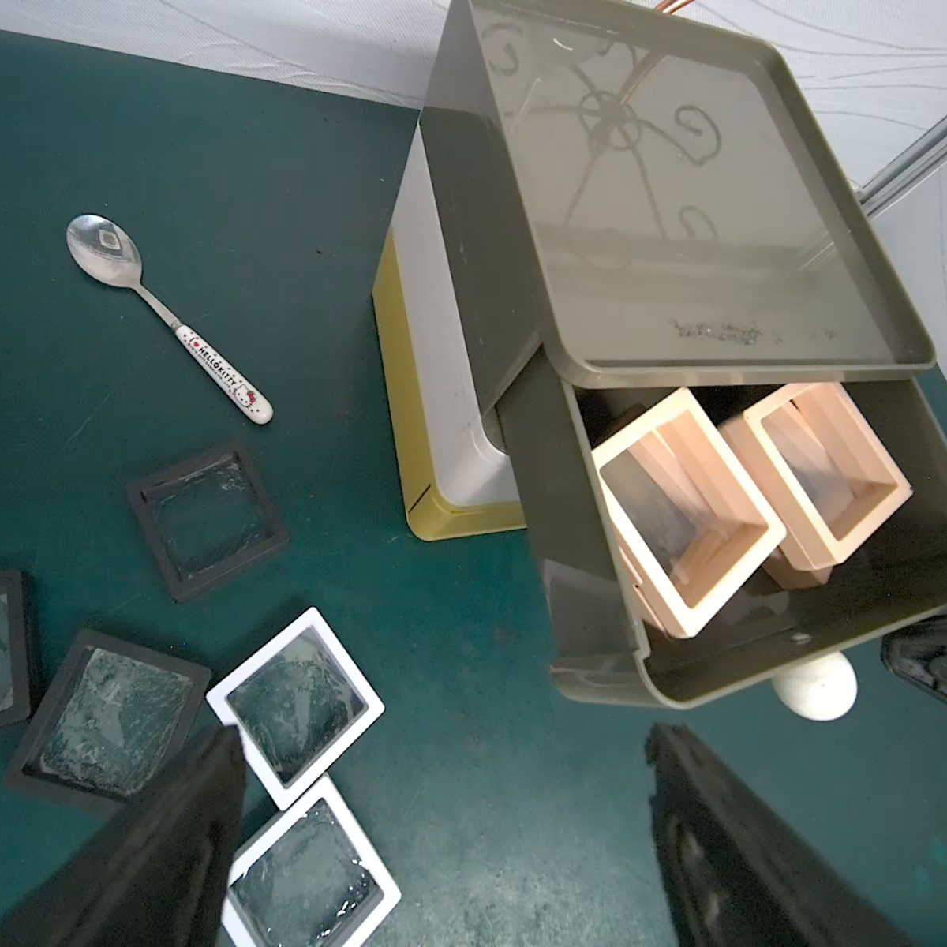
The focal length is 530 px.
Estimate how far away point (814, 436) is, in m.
0.246
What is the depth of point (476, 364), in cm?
23.6
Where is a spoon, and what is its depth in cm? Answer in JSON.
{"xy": [100, 245], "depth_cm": 34.3}
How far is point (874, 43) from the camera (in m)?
0.543
